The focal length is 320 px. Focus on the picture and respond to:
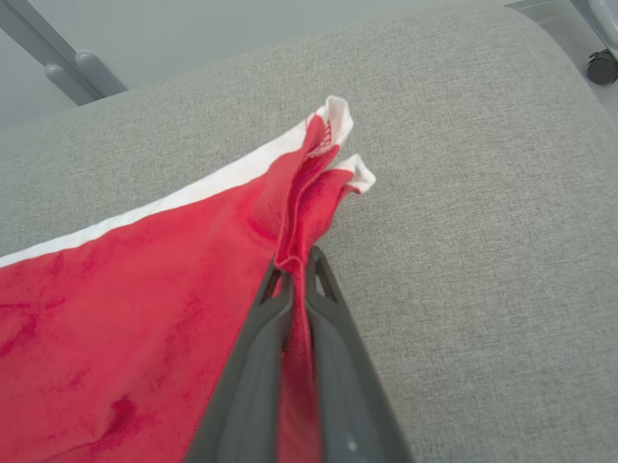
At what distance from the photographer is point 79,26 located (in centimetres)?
48.7

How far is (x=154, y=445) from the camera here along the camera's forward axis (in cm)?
15.8

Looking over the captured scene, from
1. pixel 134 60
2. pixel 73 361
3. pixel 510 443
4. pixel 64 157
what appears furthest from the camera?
pixel 134 60

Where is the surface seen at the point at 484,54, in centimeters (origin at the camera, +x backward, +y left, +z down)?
(-24.4, -13.3, -13.4)

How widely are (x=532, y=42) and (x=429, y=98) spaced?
0.363 ft

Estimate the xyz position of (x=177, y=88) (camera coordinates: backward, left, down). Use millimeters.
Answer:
(-266, 115, -125)

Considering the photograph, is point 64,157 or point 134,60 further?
point 134,60

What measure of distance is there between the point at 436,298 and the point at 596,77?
0.76 metres

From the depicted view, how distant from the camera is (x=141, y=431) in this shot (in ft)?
0.53

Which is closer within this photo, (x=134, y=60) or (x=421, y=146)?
(x=421, y=146)

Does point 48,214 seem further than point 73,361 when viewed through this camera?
Yes

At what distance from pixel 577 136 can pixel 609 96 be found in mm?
614

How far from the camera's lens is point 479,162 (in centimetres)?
20.7

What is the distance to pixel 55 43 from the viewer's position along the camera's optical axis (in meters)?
0.50

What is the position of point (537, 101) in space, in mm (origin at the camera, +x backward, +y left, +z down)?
(-225, -158, -90)

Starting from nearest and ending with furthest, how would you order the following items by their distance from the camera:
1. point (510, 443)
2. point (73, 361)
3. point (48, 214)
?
point (510, 443)
point (73, 361)
point (48, 214)

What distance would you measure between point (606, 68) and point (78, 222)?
89.3 cm

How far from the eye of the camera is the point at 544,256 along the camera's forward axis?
18.4 cm

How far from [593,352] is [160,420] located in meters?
0.23

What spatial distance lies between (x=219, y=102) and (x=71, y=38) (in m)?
0.48

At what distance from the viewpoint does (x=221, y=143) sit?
0.23 m

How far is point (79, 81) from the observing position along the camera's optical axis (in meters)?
0.57

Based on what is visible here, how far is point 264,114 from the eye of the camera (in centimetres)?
23.7
